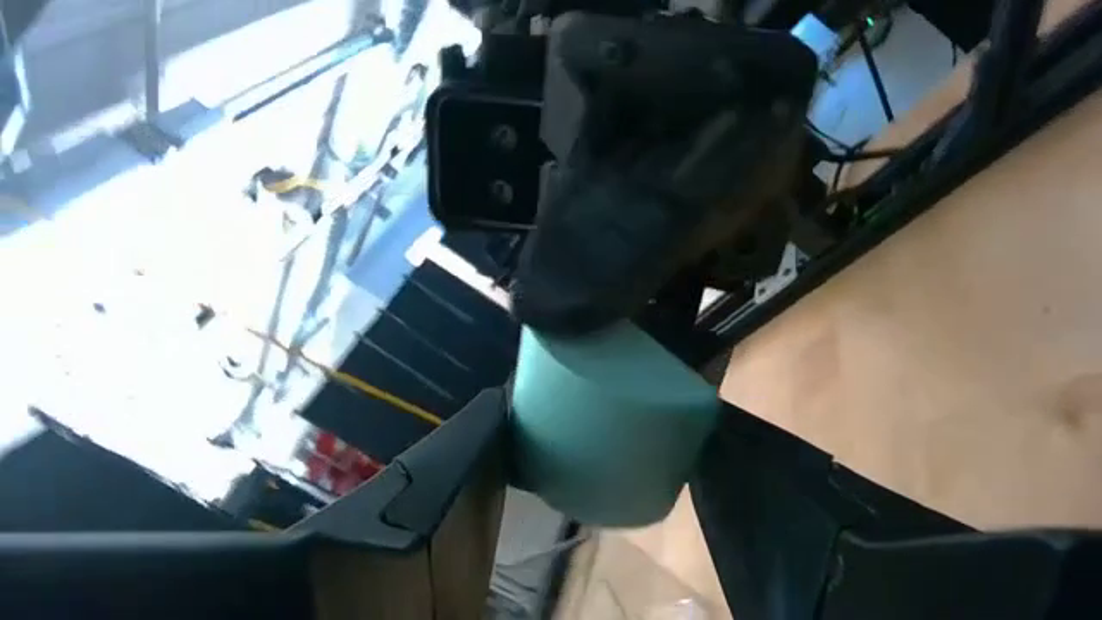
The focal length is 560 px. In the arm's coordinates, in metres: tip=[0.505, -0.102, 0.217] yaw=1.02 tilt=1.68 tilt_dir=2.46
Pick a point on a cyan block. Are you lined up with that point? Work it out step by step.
Cyan block: pixel (613, 422)
Where the gripper would land if it went straight down: below the image
Gap right in the image ≈ 0.005 m
Gap up in the image ≈ -0.026 m (as if seen from straight overhead; perspective puts the point's pixel above the landing spot)
Image right, in the arm's axes = (cos(yaw), sin(yaw)) = (cos(1.02), sin(1.02)) = (0.523, 0.852)
Image up, in the arm's axes = (-sin(yaw), cos(yaw)) = (-0.852, 0.523)
Move = gap right * image right + gap up * image up = 0.005 * (0.523, 0.852) + (-0.026) * (-0.852, 0.523) = (0.025, -0.009) m
Target = tip + move = (0.505, -0.102) + (0.025, -0.009) = (0.530, -0.111) m
Length of the move = sqrt(0.025^2 + (-0.009)^2) = 0.027 m
Lined up (within 0.02 m)? 0.027 >= 0.02, so no
